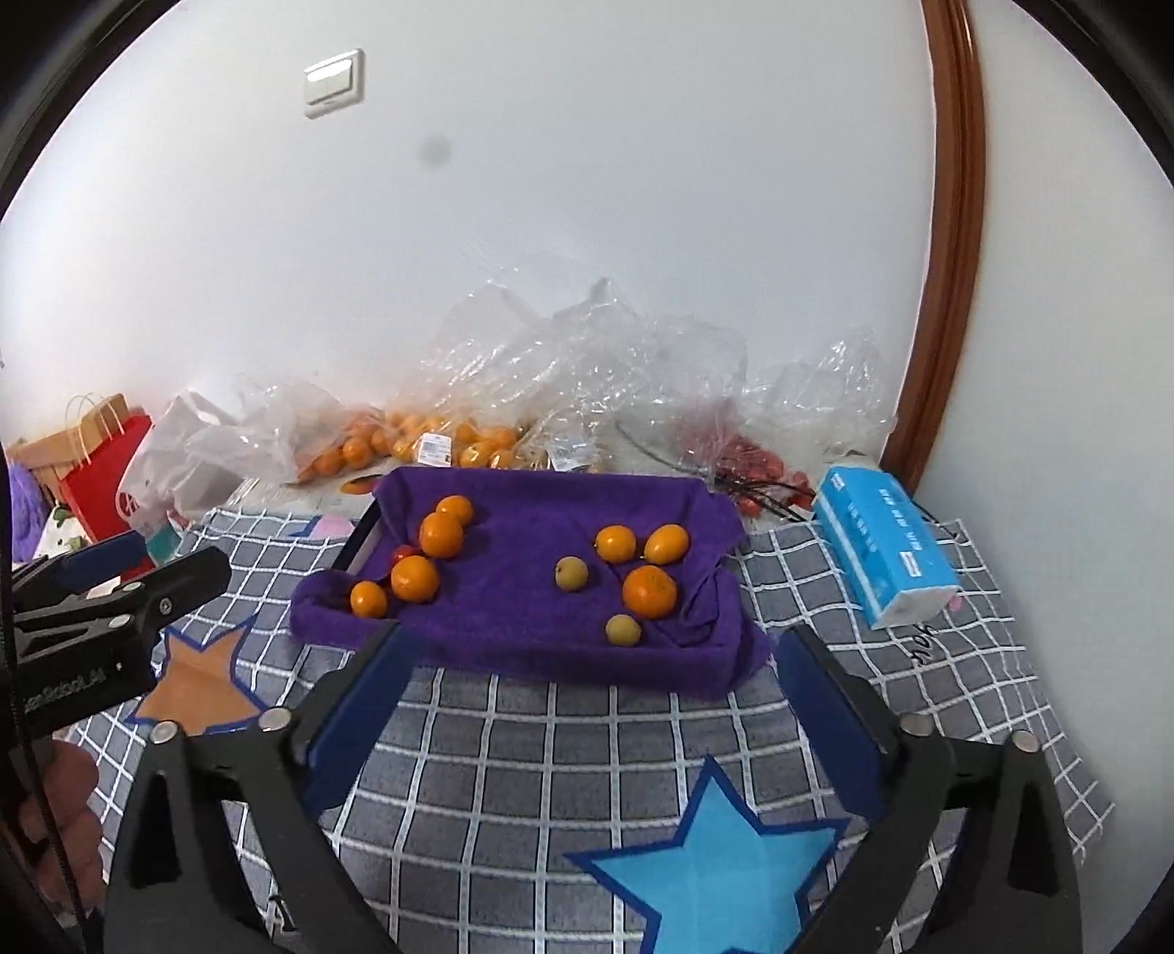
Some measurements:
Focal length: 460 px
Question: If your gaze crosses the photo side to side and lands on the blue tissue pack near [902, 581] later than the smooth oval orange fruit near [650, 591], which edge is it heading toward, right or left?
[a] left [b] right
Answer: b

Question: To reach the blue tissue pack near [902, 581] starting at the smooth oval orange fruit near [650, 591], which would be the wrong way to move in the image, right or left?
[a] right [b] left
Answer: b

